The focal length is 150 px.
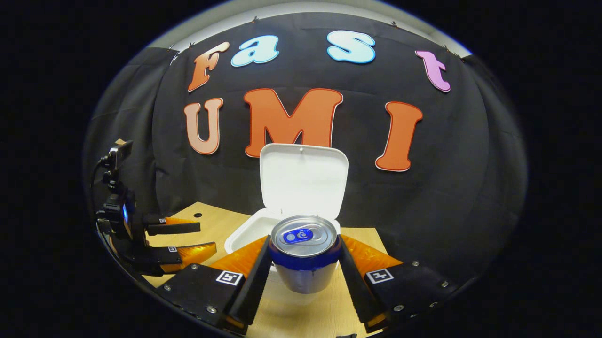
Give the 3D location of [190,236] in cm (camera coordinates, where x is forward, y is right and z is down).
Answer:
(50.7, -53.7, 35.0)

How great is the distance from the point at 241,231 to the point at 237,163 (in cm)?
40.8

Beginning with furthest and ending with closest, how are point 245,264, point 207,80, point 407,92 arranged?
point 207,80 > point 407,92 > point 245,264

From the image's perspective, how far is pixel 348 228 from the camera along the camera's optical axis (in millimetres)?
681

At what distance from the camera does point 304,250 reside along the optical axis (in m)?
0.106

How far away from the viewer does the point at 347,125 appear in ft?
1.534

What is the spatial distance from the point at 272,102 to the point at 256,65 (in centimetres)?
21.1

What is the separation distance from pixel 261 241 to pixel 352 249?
0.284 ft

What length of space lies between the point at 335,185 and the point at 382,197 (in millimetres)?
374

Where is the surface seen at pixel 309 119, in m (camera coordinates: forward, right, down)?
(0.475, 0.026, -0.201)

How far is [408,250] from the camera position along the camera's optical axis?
59.8 cm

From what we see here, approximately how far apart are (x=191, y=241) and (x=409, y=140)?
1034 millimetres

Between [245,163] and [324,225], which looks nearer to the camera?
[324,225]

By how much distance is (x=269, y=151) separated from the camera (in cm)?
31.5

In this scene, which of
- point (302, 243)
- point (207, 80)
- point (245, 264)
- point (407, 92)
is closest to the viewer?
point (245, 264)

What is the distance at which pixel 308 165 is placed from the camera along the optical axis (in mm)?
309

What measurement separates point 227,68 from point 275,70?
0.787 ft

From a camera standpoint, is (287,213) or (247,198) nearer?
(287,213)

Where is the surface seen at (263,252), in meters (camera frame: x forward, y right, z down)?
(0.108, -0.033, 0.077)

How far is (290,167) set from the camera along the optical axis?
0.322 m

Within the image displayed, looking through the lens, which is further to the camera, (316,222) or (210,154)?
(210,154)

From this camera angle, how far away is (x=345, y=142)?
496mm

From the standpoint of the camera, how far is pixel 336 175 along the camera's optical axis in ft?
0.987
